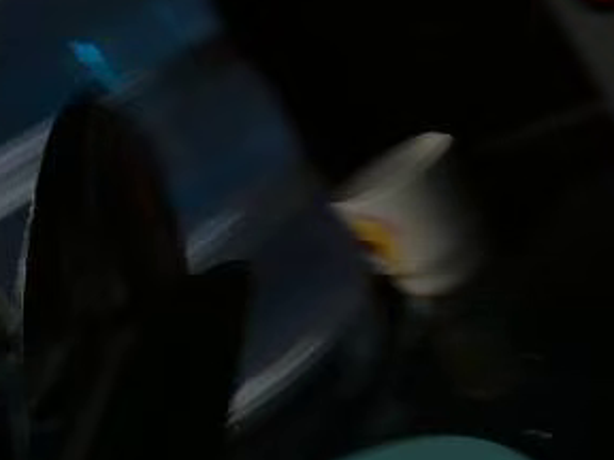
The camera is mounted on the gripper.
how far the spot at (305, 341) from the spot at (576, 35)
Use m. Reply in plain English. About 0.277 m, straight-line.
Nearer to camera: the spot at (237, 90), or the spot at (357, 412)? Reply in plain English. Going with the spot at (357, 412).
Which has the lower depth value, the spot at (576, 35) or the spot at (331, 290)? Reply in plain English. The spot at (576, 35) is in front.
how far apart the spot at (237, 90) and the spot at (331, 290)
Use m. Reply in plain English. Looks like 0.150 m.
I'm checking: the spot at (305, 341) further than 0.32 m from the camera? yep
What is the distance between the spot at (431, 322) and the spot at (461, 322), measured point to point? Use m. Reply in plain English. Estimated: 0.027 m.
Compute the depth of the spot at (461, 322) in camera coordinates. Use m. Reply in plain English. The depth is 0.498 m.
